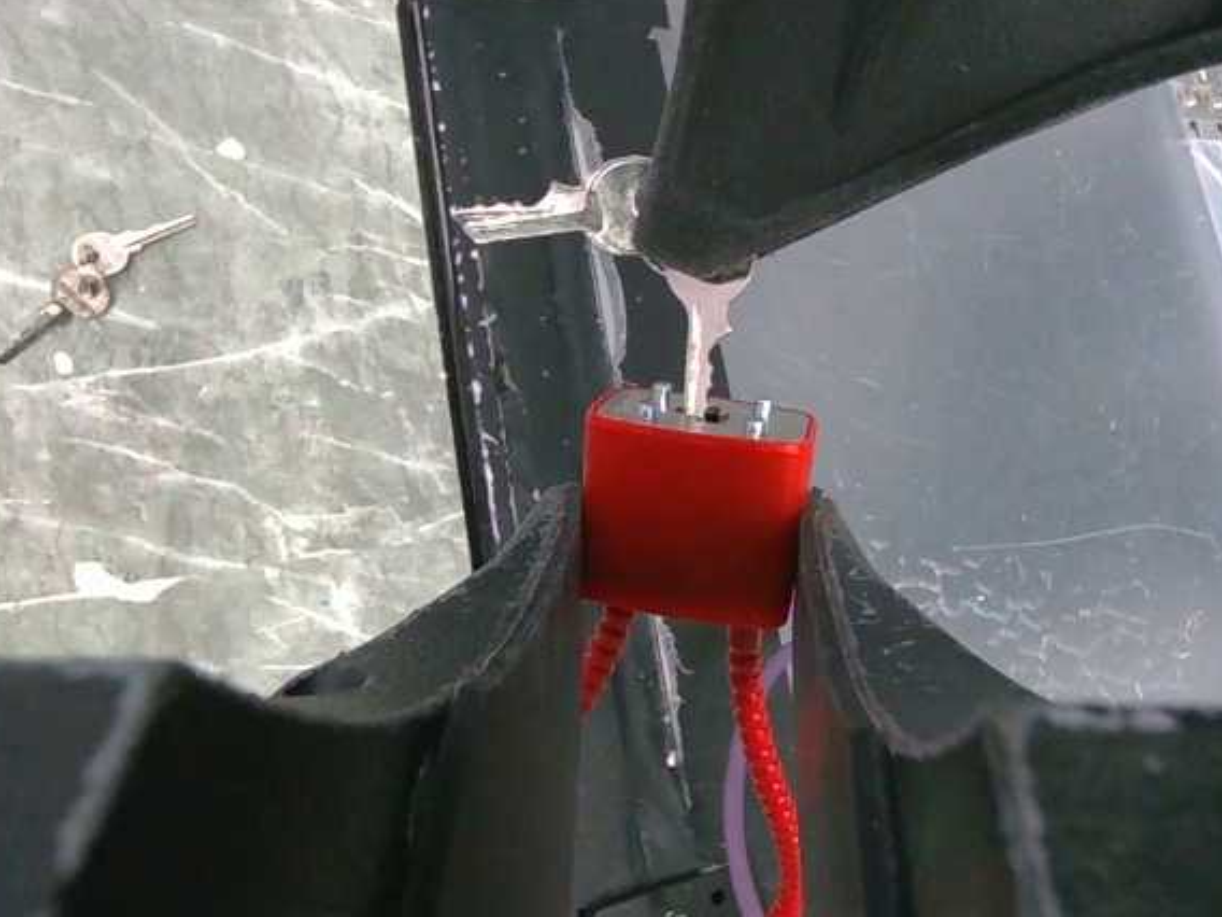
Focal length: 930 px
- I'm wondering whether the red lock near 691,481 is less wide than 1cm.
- No.
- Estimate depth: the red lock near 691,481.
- I'd say 13.1cm.
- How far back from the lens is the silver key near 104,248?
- 34.9cm, roughly.
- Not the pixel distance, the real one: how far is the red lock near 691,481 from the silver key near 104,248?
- The distance is about 32.8cm.
